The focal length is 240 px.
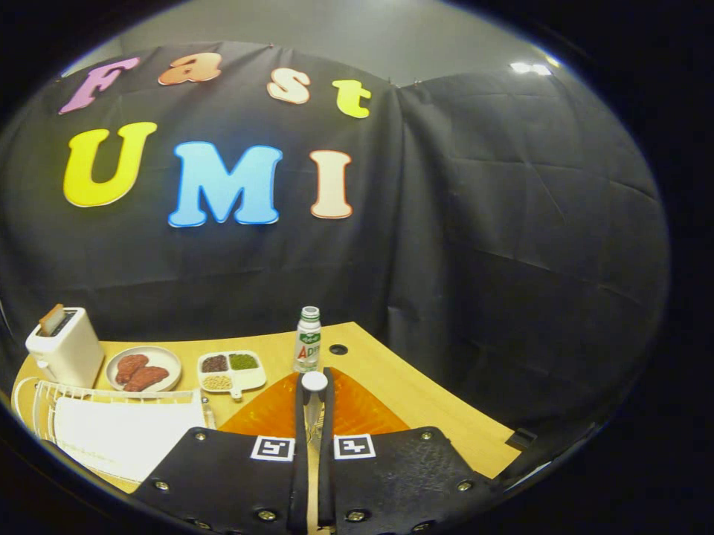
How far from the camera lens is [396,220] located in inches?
41.49

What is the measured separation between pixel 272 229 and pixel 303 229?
0.373 feet

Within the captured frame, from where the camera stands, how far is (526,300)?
61.4 cm

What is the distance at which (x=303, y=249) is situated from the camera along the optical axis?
853 mm

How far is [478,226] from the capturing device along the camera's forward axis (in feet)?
2.563

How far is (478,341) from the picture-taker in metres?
0.758

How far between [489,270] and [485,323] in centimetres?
20.4

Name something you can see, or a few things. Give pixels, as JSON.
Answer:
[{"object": "thin spoon", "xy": [314, 383]}, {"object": "orange plate", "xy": [282, 412]}]

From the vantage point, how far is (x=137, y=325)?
0.507 m

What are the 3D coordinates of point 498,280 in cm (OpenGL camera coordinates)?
(47.5, -4.3, -71.2)

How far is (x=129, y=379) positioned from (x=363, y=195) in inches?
41.08

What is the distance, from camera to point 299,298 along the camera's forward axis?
34.68 inches

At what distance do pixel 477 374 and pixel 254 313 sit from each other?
2.806 ft

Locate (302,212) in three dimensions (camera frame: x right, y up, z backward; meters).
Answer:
(-0.187, 0.226, -0.823)

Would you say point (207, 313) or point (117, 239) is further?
point (207, 313)

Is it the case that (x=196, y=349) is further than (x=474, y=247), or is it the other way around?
(x=474, y=247)

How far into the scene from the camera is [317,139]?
79.2 cm

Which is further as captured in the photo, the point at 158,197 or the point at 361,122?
the point at 361,122
